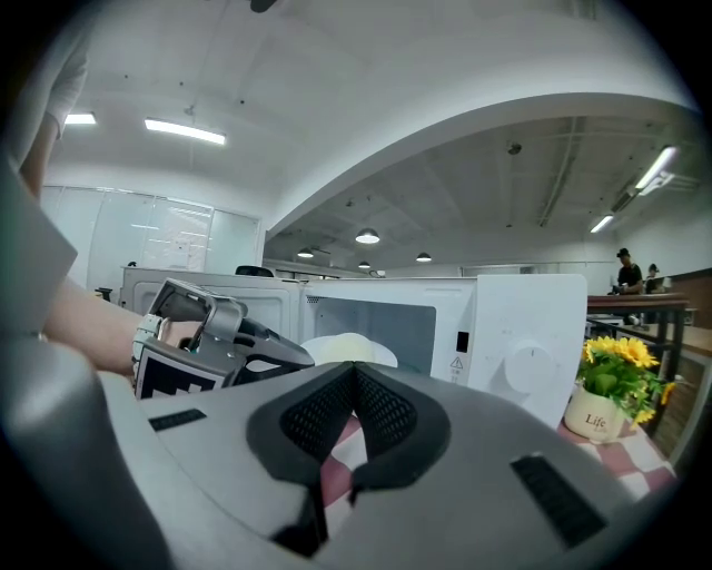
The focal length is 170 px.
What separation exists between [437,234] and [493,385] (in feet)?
19.41

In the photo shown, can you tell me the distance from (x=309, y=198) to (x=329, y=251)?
399.6 cm

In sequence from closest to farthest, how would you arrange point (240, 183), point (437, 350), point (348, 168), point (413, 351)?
1. point (437, 350)
2. point (413, 351)
3. point (348, 168)
4. point (240, 183)

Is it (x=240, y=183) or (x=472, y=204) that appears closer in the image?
(x=240, y=183)

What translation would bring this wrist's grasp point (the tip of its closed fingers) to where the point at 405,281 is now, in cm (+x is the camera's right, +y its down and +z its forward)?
(6.8, -5.6, 10.0)

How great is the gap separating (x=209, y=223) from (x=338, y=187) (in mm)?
2432

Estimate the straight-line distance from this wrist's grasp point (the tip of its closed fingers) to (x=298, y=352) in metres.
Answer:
0.10

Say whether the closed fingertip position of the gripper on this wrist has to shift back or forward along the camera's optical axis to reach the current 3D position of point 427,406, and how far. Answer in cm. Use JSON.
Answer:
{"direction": "back", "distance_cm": 4.9}

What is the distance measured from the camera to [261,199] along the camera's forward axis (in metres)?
2.83

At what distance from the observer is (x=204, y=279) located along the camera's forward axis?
0.23 m

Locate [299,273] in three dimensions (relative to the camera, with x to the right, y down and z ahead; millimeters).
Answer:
(-1943, -332, 5504)

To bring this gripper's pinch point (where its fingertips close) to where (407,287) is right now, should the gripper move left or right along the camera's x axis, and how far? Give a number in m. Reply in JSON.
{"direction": "right", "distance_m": 0.070}

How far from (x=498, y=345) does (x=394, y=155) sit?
1.56 metres

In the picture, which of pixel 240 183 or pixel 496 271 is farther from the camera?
pixel 496 271

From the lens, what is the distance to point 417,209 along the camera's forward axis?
12.877ft

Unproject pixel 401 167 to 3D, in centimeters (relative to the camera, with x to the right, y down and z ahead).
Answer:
(79.2, -208.4, 262.2)

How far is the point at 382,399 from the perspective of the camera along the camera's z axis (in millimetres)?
78

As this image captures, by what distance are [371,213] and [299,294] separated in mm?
4338

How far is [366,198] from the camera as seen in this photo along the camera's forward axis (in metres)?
3.60

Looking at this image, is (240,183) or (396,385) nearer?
(396,385)

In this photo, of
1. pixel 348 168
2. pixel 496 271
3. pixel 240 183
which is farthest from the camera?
pixel 496 271

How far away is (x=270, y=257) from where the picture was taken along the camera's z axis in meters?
4.74

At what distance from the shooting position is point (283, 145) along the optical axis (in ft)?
7.54

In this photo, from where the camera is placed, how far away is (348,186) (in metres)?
1.68

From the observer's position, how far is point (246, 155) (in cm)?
238.2

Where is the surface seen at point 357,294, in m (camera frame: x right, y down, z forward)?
(0.001, 0.018, 0.261)

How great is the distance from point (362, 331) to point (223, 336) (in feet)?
1.46
